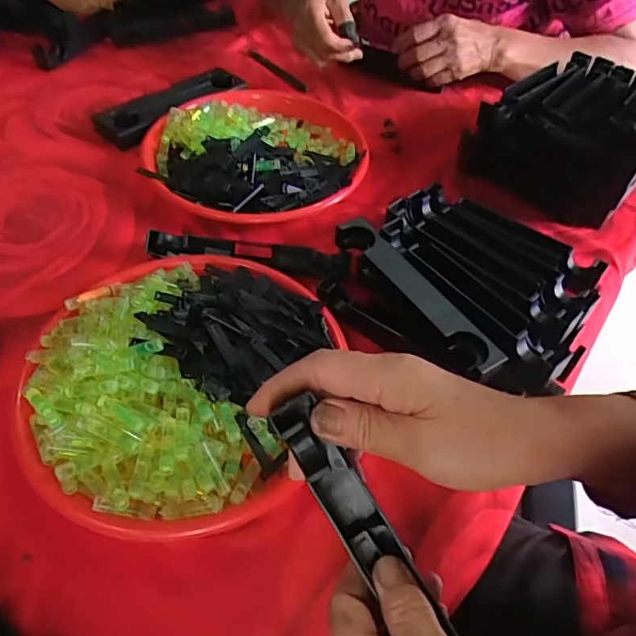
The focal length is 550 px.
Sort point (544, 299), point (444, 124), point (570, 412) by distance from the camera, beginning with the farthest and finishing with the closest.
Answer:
point (444, 124) → point (544, 299) → point (570, 412)

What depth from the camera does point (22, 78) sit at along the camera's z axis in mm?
769

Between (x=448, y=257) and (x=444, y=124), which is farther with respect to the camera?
(x=444, y=124)

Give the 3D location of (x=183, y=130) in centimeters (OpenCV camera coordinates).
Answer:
(-15.9, -22.1, 64.9)

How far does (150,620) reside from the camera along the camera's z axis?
348mm

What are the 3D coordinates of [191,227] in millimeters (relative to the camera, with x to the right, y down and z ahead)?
(-134, -95, 580)

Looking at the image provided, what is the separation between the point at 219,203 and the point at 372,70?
14.00 inches

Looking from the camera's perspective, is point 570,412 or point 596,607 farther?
point 596,607

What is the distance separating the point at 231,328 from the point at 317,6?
1.536 ft

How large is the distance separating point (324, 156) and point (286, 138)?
0.191 feet

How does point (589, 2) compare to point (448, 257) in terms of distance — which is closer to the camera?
point (448, 257)

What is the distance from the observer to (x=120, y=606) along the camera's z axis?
1.155ft

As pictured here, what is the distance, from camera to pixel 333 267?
21.24 inches

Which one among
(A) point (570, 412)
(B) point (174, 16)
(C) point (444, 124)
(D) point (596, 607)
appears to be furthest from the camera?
(B) point (174, 16)

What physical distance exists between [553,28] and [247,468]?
2.731 feet

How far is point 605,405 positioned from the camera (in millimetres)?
294

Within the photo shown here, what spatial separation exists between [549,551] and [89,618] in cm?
34.1

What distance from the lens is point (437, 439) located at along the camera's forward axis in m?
0.253

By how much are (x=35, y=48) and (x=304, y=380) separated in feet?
2.441

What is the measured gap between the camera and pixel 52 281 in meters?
0.531

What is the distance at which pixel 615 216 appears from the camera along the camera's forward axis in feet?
2.051

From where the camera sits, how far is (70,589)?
355mm

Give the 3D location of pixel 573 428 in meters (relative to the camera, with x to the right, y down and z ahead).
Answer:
(0.125, 0.054, 0.270)
